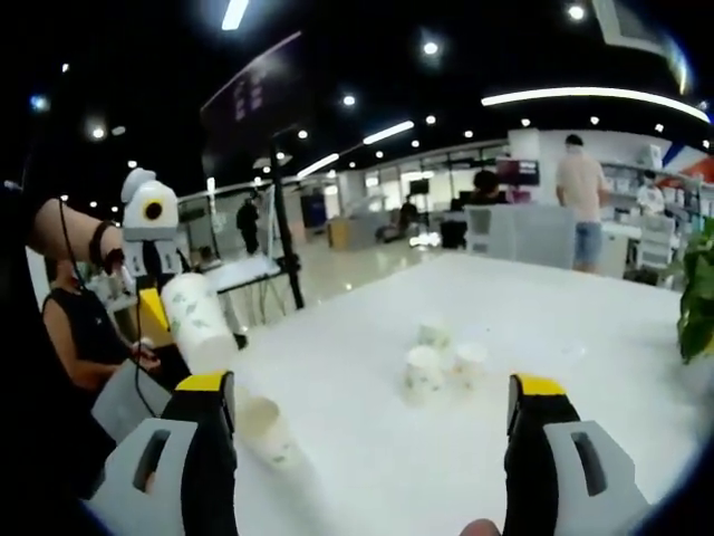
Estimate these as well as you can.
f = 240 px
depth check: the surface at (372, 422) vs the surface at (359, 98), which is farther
the surface at (359, 98)
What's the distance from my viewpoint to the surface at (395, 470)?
21.6 centimeters
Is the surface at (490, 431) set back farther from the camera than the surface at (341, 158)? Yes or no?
no
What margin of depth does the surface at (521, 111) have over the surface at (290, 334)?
251.9 centimeters
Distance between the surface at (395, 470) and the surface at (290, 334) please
45.6 centimeters
